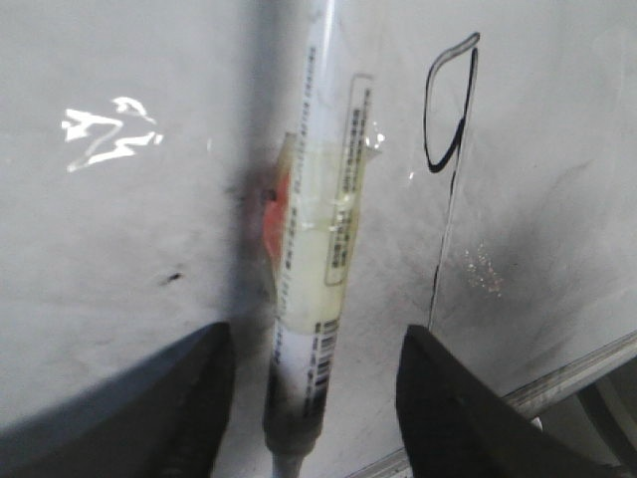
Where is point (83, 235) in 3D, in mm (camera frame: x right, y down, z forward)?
(-46, 3, 97)

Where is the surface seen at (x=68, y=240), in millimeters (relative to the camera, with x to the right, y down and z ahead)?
(-48, 4, 95)

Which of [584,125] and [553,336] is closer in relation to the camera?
[584,125]

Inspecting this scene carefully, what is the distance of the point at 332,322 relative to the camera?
0.369 ft

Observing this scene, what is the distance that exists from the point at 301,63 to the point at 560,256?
183 mm

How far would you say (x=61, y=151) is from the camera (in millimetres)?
91

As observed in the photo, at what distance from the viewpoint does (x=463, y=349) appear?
0.20 meters

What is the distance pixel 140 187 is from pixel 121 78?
0.02 m

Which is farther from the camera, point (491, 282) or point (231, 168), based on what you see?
point (491, 282)

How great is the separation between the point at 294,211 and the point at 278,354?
0.03 m

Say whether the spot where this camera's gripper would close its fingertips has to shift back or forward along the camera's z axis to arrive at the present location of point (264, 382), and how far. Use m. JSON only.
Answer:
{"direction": "forward", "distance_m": 0.022}

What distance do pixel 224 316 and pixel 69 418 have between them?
3.9 centimetres

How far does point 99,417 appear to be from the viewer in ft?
0.36

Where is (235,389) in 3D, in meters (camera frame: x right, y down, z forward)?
(-0.022, 0.046, 0.132)

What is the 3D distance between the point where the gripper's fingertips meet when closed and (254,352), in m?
0.02

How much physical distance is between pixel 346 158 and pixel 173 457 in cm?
6.2

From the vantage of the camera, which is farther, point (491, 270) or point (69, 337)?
point (491, 270)

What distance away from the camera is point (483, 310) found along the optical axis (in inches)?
8.17

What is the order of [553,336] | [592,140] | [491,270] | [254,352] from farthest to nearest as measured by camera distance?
[553,336] > [592,140] > [491,270] > [254,352]

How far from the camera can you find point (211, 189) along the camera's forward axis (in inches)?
4.39

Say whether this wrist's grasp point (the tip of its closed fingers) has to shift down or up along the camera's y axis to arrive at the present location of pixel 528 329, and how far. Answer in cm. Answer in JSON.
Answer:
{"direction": "down", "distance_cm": 2.0}

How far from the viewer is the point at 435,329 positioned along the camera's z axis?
0.614ft

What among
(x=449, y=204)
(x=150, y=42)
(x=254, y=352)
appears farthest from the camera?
(x=449, y=204)

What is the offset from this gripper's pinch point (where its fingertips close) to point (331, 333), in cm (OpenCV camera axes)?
(0.3, -0.7, -0.3)

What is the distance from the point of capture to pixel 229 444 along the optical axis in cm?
13.7

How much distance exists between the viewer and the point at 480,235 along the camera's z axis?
7.49 inches

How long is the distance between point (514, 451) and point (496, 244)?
0.463 ft
